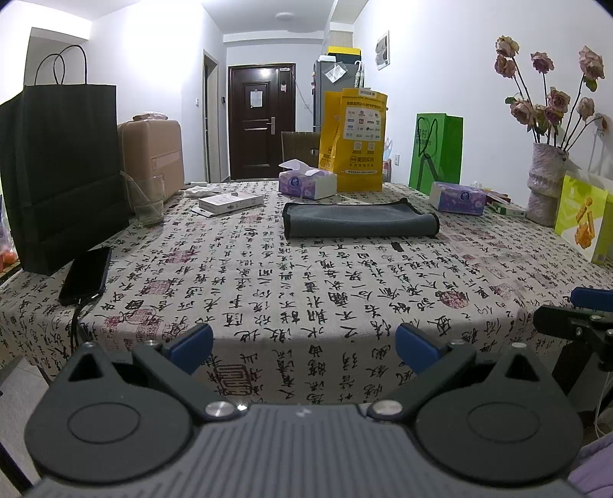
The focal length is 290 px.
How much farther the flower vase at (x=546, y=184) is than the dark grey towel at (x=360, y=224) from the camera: nine centimetres.
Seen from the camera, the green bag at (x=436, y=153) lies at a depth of seventy-eight centimetres.
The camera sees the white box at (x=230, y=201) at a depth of sixty-four centimetres.
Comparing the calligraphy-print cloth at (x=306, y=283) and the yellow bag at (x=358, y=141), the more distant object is the yellow bag.
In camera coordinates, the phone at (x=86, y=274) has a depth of thirty-four centimetres.
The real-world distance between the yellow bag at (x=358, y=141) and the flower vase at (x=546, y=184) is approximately fifty-eight centimetres.
